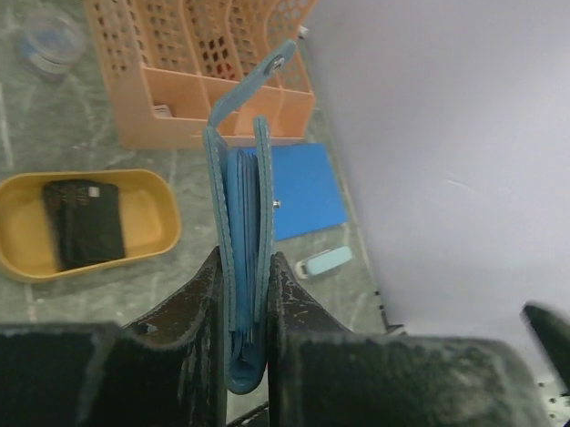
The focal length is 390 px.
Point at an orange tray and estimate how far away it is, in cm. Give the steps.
Position in the image: (17, 224)
Opposite edges: (72, 172), (93, 269)
Apparent size = sqrt((93 - 72)^2 + (269 - 172)^2) = 99 px
Real size ≈ 10.4 cm
Depth = focal length * real size / apparent size = 390 * 10.4 / 99 = 41.0 cm
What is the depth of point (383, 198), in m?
0.83
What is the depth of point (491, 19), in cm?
66.9
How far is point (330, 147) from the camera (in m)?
0.84
